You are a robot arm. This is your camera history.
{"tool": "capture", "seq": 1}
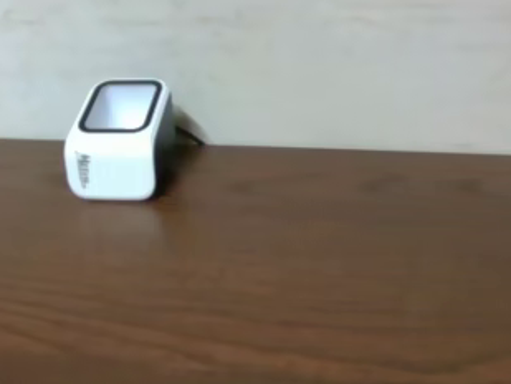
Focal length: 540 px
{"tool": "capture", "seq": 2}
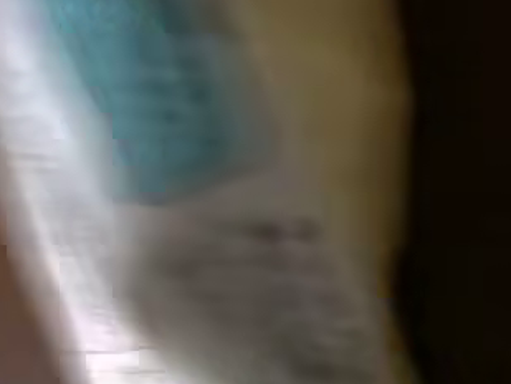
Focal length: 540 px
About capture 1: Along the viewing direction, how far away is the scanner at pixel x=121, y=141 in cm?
49.7
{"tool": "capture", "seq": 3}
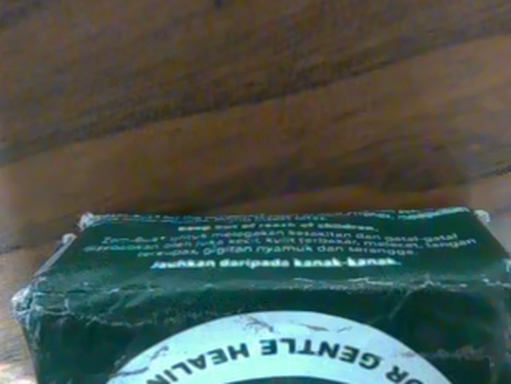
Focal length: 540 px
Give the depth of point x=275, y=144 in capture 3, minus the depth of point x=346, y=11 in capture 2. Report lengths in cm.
-2.1
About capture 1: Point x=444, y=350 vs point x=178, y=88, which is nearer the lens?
point x=444, y=350
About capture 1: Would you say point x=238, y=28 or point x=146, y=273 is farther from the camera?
point x=238, y=28
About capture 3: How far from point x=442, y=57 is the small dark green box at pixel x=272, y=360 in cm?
4.8
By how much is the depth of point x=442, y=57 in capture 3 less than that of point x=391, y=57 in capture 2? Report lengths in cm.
2.6
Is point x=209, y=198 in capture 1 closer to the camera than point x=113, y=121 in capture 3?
No
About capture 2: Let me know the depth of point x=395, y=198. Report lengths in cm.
10.5
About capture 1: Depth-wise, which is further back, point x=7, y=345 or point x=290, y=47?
point x=290, y=47
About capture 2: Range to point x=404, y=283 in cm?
10.9
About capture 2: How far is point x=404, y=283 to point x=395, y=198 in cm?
1.8
